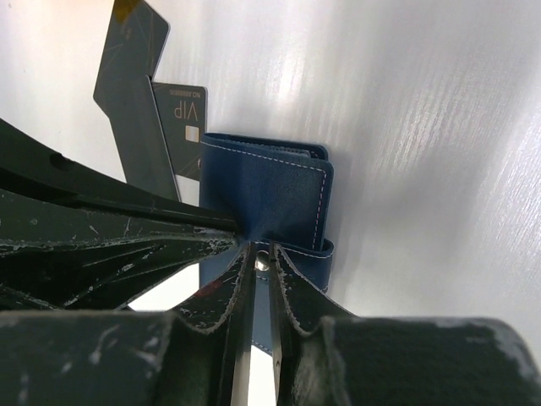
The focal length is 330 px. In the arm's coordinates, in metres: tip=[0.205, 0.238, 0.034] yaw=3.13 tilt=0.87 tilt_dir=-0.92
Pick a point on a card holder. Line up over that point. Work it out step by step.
Card holder: pixel (273, 183)
Where the gripper would land: (290, 237)
Offset right in the picture ≈ -0.001 m
Offset up in the picture ≈ 0.029 m
Picture right, in the arm's axes = (cos(yaw), sin(yaw)) = (cos(3.13), sin(3.13)) = (-1.000, 0.012)
Picture up, in the arm's axes = (-sin(yaw), cos(yaw)) = (-0.012, -1.000)
Move = offset right * picture right + offset up * picture up = -0.001 * (-1.000, 0.012) + 0.029 * (-0.012, -1.000) = (0.001, -0.029) m
New position = tip + move = (0.205, 0.238) + (0.001, -0.029) = (0.206, 0.209) m
Length of the move = sqrt(0.001^2 + (-0.029)^2) = 0.029 m
Lined up before the move (within 0.02 m)? 0.029 >= 0.02, so no
